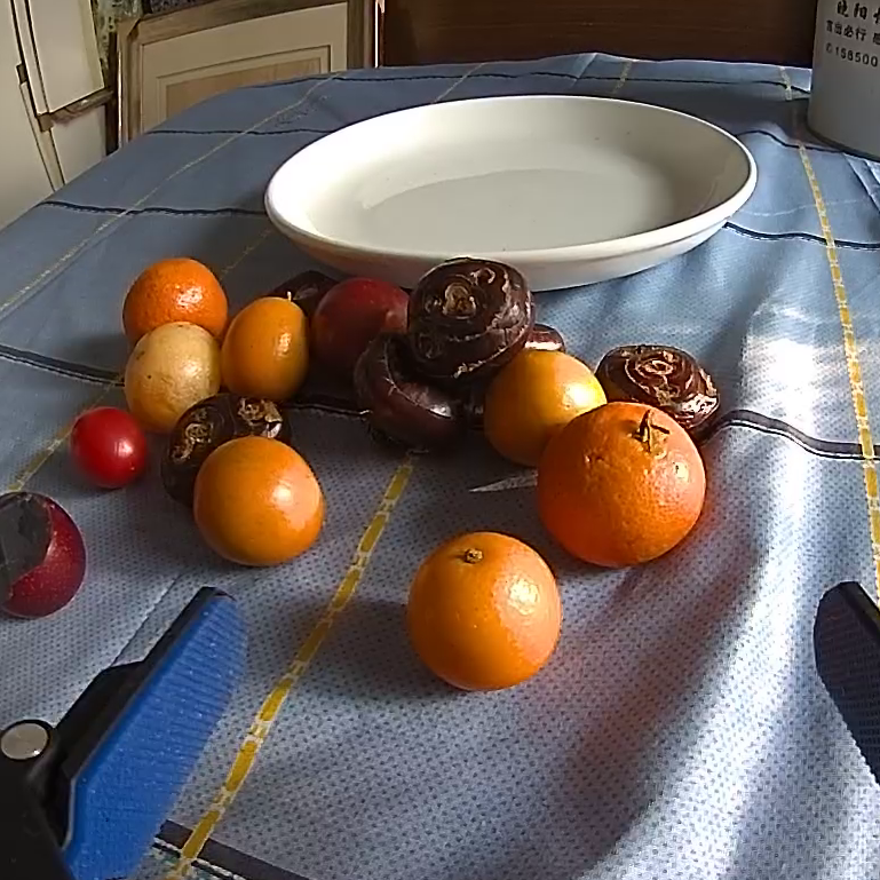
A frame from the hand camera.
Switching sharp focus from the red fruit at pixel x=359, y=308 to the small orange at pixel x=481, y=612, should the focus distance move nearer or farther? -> nearer
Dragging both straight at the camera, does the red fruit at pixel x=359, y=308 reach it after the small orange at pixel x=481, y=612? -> yes
